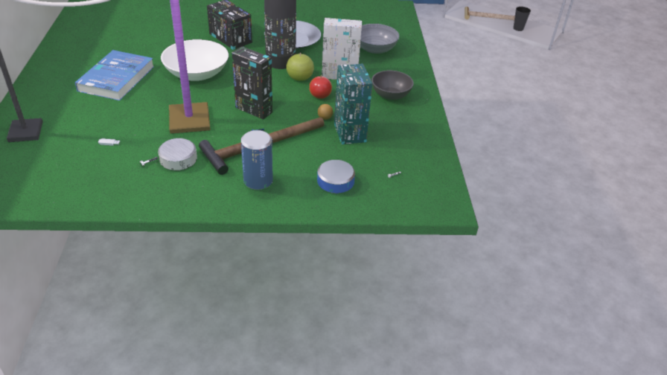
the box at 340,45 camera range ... 169 centimeters
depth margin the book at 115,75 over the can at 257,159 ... 34 centimeters
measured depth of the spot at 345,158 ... 149 centimeters
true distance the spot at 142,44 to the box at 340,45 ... 62 centimeters
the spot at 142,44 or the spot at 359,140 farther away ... the spot at 142,44
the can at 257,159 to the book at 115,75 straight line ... 59 centimeters
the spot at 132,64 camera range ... 171 centimeters
